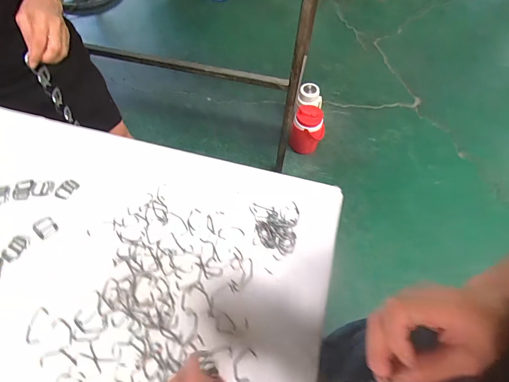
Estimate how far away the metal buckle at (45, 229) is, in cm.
45.0
